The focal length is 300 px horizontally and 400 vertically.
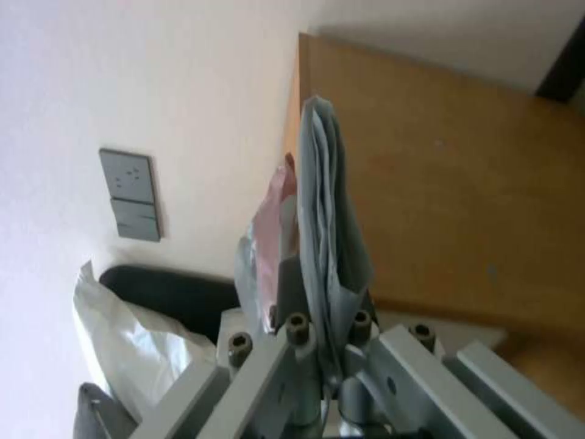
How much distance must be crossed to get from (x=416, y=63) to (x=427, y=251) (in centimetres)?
27.2

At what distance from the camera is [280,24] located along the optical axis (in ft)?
1.31

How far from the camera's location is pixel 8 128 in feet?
1.60

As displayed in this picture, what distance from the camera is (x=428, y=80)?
394 millimetres

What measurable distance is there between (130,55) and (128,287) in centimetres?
41.4

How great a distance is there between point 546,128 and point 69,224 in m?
0.83

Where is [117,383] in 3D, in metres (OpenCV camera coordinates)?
(-0.372, 0.263, 0.611)

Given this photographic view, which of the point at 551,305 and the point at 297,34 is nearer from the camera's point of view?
the point at 551,305

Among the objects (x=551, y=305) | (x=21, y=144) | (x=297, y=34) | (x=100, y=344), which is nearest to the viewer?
(x=551, y=305)

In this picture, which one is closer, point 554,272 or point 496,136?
point 554,272

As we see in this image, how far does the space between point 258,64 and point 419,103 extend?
0.23 metres

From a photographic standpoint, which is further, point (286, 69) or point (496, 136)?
point (286, 69)

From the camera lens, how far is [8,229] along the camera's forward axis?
24.22 inches

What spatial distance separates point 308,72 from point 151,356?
1.797 feet

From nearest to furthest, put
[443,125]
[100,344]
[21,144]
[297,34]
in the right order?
[443,125] < [297,34] < [21,144] < [100,344]

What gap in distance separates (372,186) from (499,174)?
0.16m

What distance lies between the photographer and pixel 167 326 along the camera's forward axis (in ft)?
2.15

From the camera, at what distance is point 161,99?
46.0 centimetres

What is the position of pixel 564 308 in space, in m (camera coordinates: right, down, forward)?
(0.204, 0.053, 0.224)

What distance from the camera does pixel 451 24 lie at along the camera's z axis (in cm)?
40.2

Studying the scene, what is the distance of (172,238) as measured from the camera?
634 mm

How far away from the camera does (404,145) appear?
0.30m

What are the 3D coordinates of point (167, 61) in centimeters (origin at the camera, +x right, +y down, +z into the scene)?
(-18.4, -16.7, 42.8)
